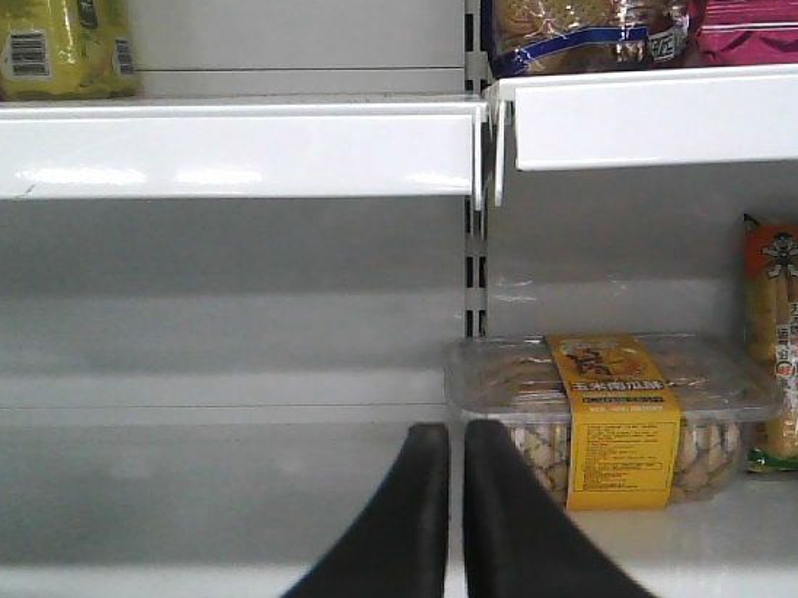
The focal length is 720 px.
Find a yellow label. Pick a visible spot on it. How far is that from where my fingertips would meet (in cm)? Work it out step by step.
Where the fingertips would meet: at (455, 474), depth ≈ 12.0 cm
Yellow label: at (622, 402), depth ≈ 49.4 cm
Forward = object depth - fingertip depth = 49.4 - 12.0 = 37.4 cm
Right of the fingertips ≈ 11.4 cm
Down from the fingertips ≈ 4.4 cm
Distance = √(forward² + right² + down²) = √(37.4² + 11.4² + 4.4²) = 39.3 cm
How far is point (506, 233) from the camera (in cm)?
61.9
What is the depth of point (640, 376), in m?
0.531
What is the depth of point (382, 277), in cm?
63.3
